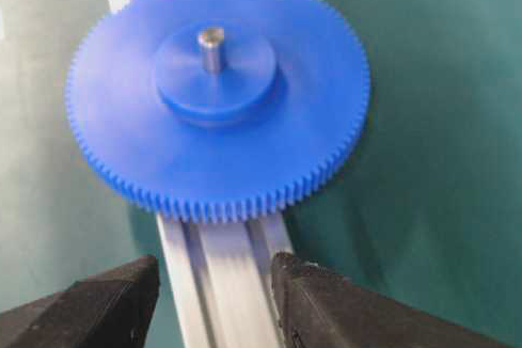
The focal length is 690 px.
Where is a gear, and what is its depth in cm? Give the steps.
Position in the image: (199, 144)
Opposite edges: (66, 103), (367, 103)
Size in the image = 367 - 66 = 301 px
True size ≈ 14.5 cm
Depth = focal length * true size / size in the image = 690 * 14.5 / 301 = 33.2 cm
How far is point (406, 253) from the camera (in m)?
0.344
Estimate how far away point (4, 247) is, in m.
0.362
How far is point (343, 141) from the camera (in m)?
0.319
